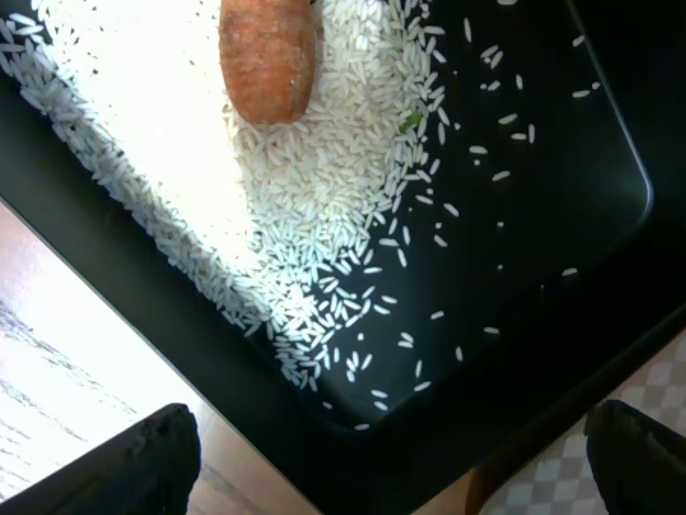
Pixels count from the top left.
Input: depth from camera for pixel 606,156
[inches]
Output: approx. 7.4 in
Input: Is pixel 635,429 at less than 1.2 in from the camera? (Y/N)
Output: N
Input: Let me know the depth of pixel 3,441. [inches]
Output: approx. 7.4 in
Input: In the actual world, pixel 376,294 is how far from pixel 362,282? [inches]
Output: approx. 0.3 in
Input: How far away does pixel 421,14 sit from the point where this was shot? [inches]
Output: approx. 6.4 in
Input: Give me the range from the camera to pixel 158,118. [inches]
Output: approx. 6.3 in
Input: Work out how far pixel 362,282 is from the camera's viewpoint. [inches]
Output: approx. 7.3 in
